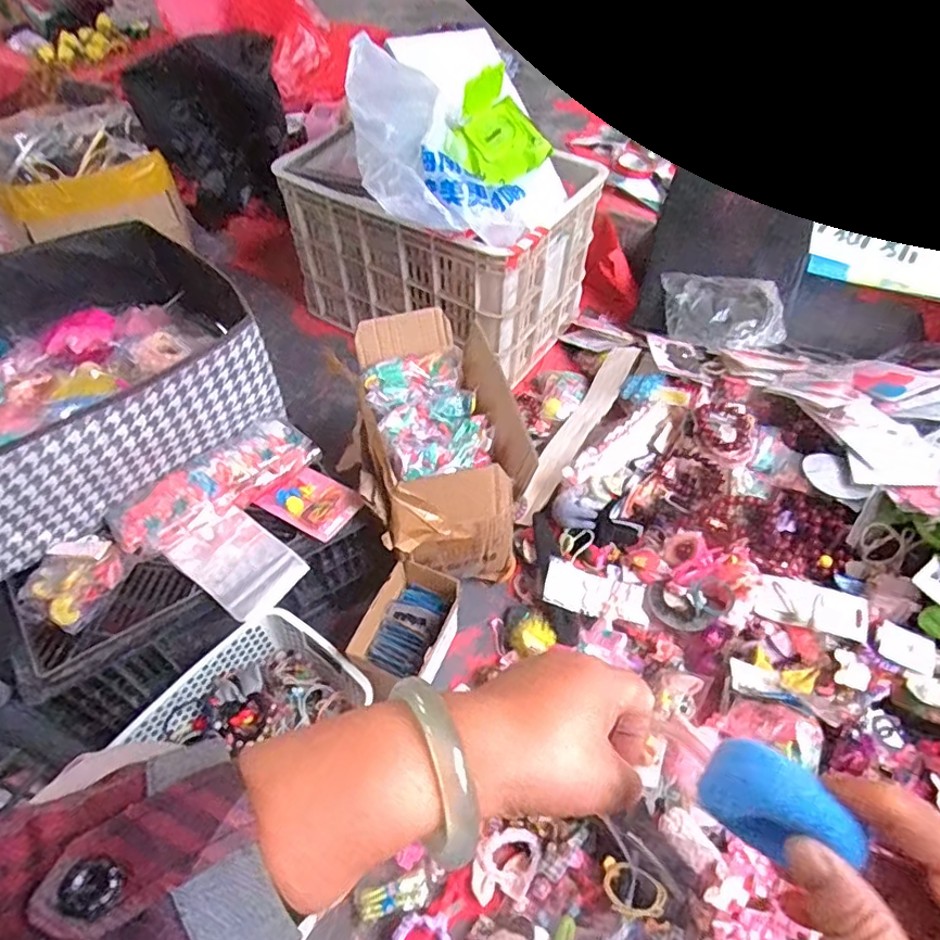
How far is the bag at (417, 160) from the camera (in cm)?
86.9
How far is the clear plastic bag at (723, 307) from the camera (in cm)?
110.3
